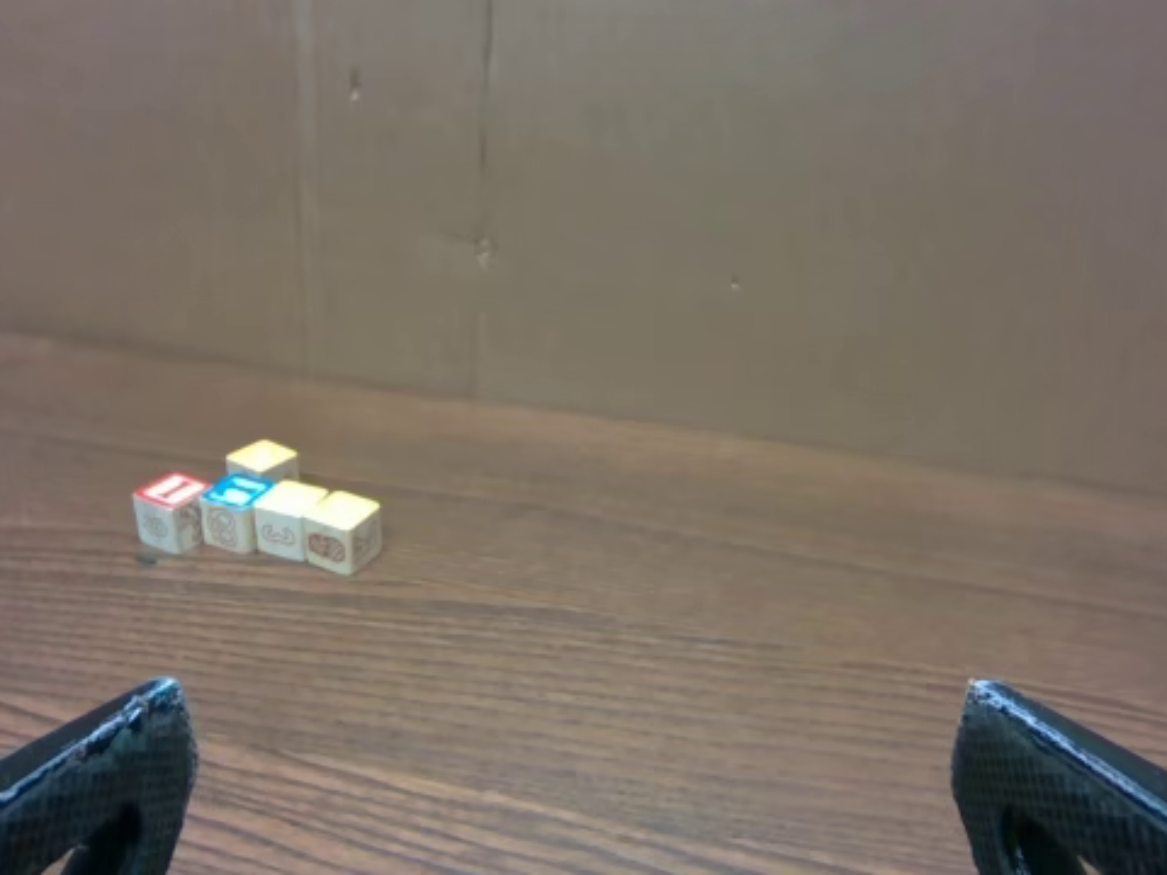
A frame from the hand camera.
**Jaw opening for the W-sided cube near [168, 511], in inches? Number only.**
1.4

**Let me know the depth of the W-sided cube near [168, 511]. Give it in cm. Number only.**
41.5

